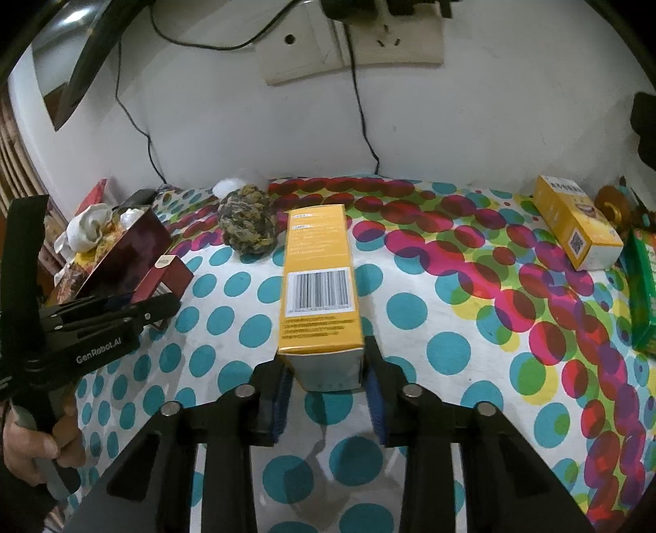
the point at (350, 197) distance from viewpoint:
228 millimeters.
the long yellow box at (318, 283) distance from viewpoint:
99 millimeters.
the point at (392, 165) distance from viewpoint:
230 millimeters.
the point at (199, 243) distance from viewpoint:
245 millimeters.
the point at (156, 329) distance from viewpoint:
177 millimeters.
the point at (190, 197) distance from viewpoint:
343 millimeters.
